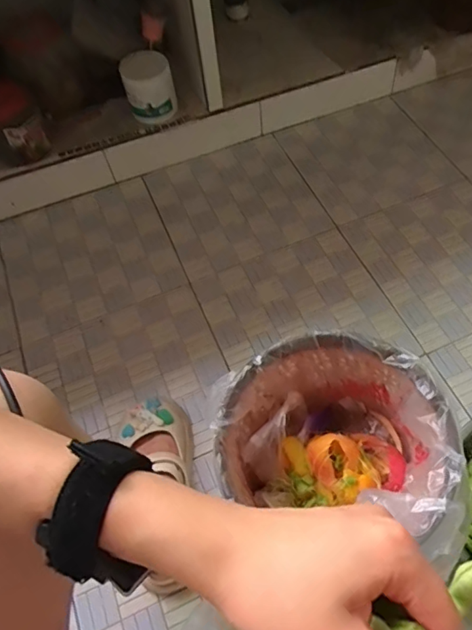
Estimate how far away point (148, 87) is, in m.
0.854
